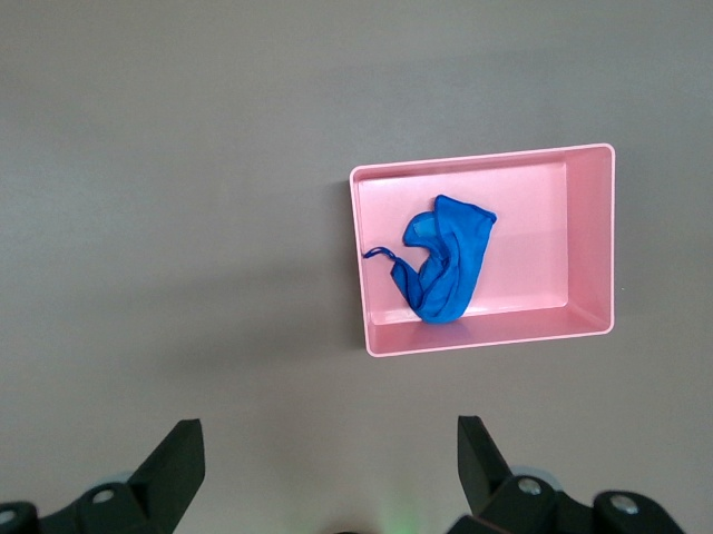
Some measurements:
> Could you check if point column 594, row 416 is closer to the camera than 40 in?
yes
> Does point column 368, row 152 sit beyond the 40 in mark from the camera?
no
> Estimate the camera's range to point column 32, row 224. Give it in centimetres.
61.9 cm
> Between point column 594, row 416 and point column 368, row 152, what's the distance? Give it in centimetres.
54.6 cm
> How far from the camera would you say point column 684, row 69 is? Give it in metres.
0.588 m
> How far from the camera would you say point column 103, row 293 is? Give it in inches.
25.1 in
